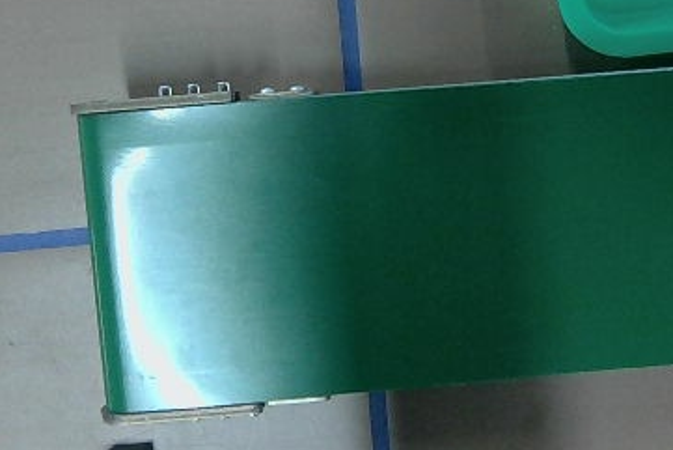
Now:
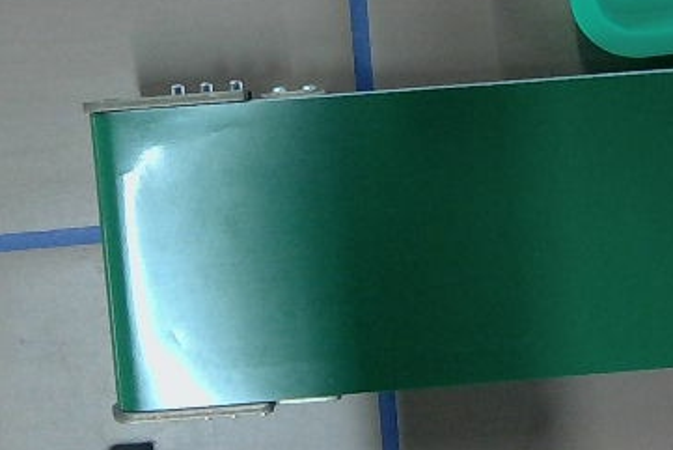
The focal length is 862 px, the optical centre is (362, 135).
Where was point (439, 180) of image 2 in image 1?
[426, 180]
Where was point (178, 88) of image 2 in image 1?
[165, 89]
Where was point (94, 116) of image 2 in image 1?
[81, 118]
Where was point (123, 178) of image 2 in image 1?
[111, 179]
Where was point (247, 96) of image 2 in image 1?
[234, 97]
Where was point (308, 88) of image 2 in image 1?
[296, 89]
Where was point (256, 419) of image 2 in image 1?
[245, 420]
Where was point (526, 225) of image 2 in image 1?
[514, 224]
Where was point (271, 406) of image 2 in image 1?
[260, 407]
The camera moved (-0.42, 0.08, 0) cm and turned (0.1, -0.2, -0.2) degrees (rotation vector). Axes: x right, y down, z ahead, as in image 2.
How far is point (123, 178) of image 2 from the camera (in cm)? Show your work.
In image 1: (111, 179)
Lens distortion: small
With the camera's turn undone = (111, 179) rotated by (-0.1, 0.2, 0.2) degrees = (114, 180)
Parallax in x = 114 − 123 = -9 px, too small to triangulate
Estimated depth ≈ 42.2 cm
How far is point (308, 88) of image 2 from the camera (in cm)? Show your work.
In image 1: (296, 89)
Lens distortion: small
With the camera's turn undone = (296, 89) rotated by (-0.1, 0.2, 0.2) degrees = (299, 90)
Parallax in x = 299 − 308 = -9 px, too small to triangulate
Estimated depth ≈ 48.6 cm
